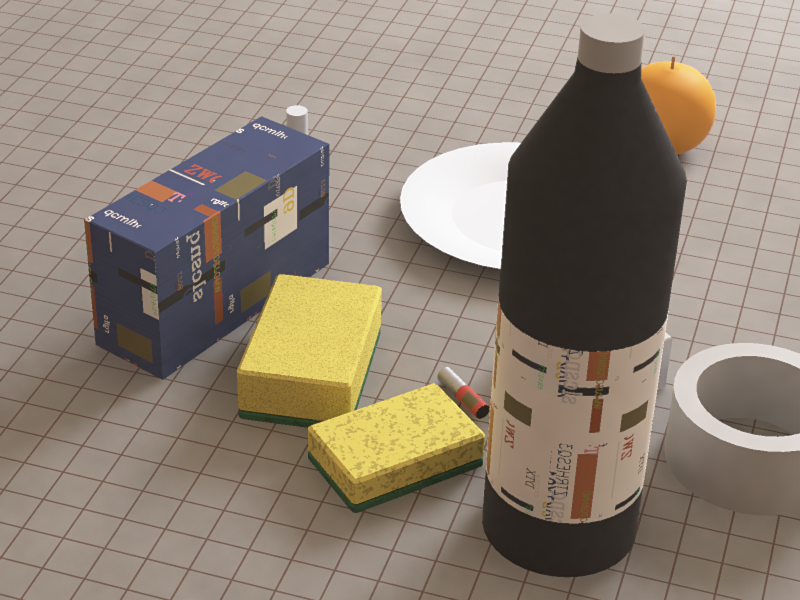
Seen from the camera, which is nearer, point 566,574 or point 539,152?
point 539,152

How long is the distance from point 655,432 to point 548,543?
0.487 feet

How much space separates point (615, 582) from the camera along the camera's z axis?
37.19 inches

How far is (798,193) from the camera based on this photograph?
1285 mm

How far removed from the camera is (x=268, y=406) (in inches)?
40.96

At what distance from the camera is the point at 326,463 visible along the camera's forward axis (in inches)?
39.26

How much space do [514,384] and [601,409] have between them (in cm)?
4.7

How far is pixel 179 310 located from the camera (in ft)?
3.498

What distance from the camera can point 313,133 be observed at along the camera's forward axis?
133.9cm

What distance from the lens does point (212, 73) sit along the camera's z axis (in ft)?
4.643

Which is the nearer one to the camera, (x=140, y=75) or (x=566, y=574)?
(x=566, y=574)

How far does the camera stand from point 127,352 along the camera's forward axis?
42.87 inches

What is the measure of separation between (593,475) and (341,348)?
20.9cm

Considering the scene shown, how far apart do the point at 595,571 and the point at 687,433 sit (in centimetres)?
10.3

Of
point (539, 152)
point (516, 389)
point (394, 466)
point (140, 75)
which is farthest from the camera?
point (140, 75)

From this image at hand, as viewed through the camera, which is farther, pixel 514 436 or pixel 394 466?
pixel 394 466

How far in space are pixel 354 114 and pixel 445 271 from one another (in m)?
0.229

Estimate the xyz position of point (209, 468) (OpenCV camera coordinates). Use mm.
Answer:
(-112, 99, 1013)

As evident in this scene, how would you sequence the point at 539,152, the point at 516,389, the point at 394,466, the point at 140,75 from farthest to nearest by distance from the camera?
the point at 140,75 > the point at 394,466 > the point at 516,389 > the point at 539,152

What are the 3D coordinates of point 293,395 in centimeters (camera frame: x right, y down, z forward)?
(-6.4, 5.7, 103.2)

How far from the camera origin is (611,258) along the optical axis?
2.709 ft

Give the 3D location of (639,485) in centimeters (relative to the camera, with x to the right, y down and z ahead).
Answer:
(13.0, 10.1, 93.8)

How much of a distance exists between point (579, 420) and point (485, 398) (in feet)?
0.640
